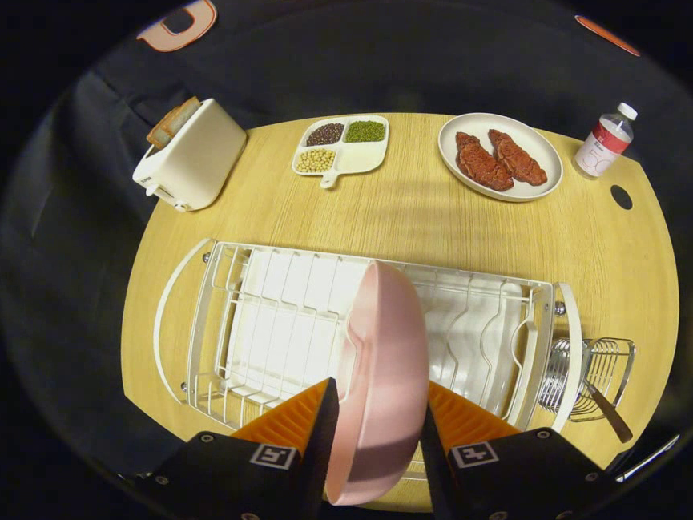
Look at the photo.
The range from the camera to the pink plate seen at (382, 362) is 9 cm.
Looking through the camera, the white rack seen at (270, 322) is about 33 cm away.
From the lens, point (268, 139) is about 48 cm away.
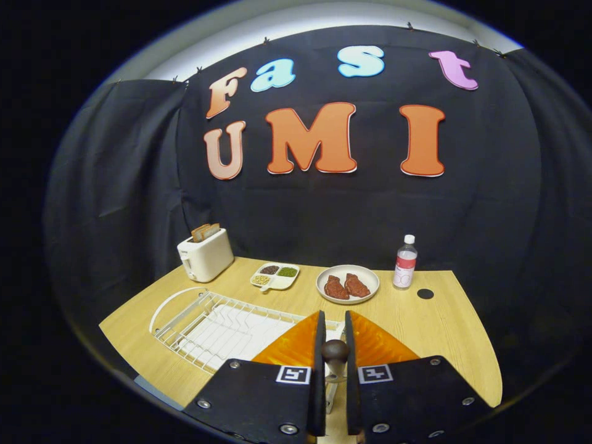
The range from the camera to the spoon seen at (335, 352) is 8 cm.
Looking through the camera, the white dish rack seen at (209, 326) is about 43 cm away.
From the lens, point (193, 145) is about 93 cm away.
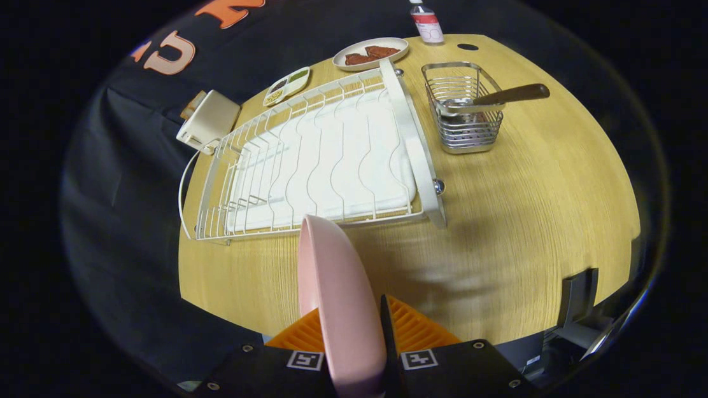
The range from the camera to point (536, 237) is 15 cm.
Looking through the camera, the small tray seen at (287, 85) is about 49 cm away.
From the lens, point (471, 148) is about 20 cm away.
